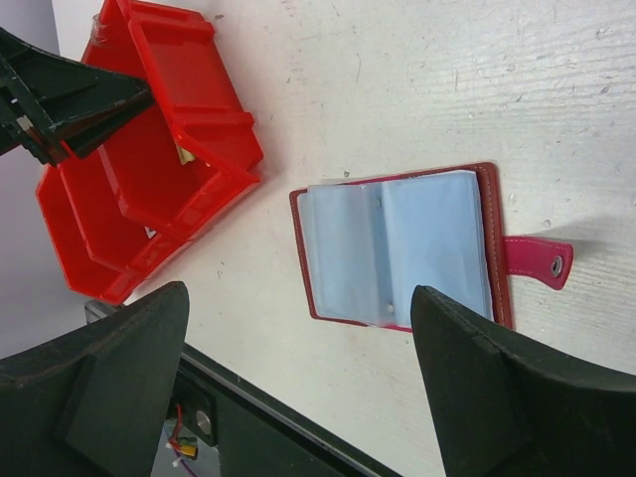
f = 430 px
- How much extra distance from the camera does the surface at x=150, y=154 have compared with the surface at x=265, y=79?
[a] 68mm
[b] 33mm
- a
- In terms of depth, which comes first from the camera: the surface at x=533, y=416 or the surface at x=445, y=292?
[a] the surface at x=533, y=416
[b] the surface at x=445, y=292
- a
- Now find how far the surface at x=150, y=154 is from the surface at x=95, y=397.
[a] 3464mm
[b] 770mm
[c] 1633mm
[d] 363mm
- d
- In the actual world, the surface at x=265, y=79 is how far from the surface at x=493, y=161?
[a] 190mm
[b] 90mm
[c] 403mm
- a
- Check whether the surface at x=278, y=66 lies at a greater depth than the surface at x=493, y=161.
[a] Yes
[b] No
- a
